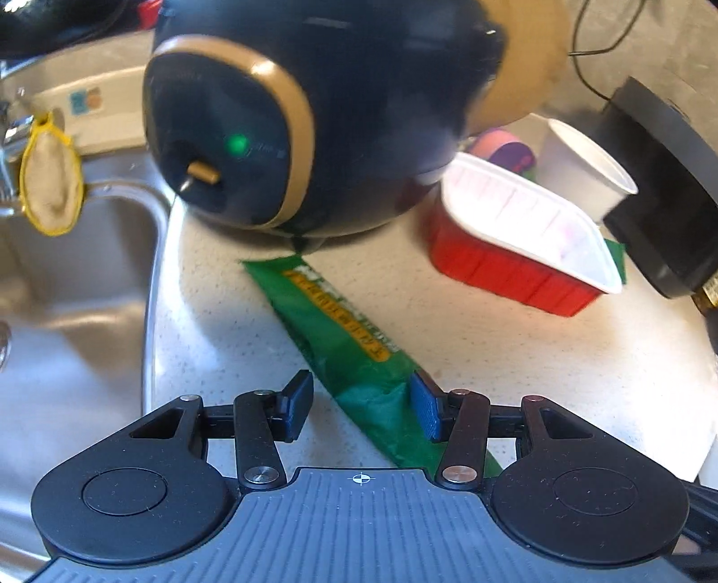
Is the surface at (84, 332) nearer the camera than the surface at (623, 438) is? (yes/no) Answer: no
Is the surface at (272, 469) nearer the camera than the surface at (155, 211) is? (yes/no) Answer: yes
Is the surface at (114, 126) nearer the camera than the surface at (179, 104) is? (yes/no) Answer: no
